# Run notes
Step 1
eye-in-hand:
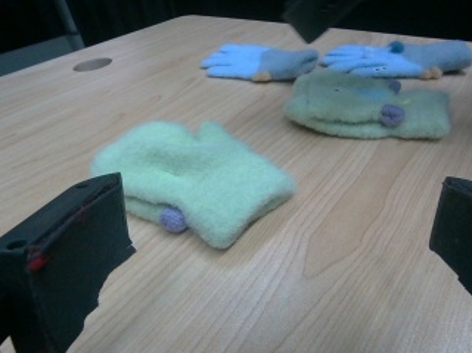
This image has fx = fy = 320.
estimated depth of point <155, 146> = 7.9 inches
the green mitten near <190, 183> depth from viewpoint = 7.1 inches
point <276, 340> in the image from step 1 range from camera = 4.9 inches
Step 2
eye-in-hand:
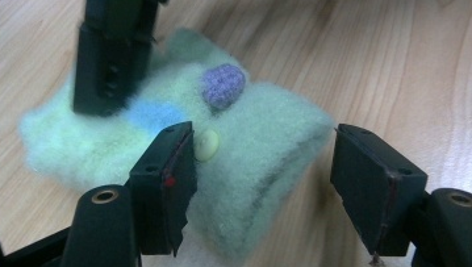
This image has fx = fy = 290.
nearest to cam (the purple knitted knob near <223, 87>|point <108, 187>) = point <108, 187>
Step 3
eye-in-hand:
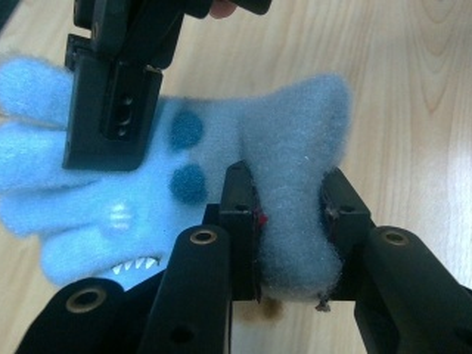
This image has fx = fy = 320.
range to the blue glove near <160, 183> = 3.8 inches
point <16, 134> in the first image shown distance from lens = 11.4 inches
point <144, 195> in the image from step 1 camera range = 7.1 inches
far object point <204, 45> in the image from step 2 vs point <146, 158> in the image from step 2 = point <204, 45> in the image from step 2
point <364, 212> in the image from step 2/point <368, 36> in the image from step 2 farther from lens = point <368, 36> in the image from step 2
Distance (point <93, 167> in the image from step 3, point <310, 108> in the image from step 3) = 2.8 inches
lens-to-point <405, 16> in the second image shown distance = 5.7 inches
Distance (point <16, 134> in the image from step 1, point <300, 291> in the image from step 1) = 11.1 inches
